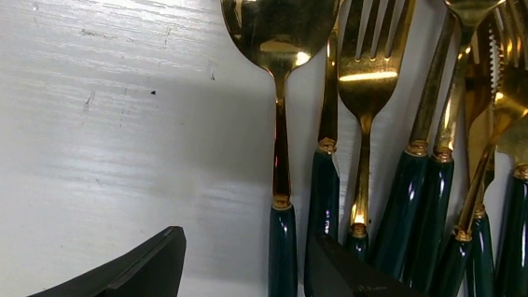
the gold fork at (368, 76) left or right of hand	right
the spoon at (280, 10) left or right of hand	right
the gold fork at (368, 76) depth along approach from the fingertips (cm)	4
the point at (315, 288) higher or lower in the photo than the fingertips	lower
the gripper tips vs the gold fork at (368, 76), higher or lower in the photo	lower
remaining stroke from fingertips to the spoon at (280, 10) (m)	0.05
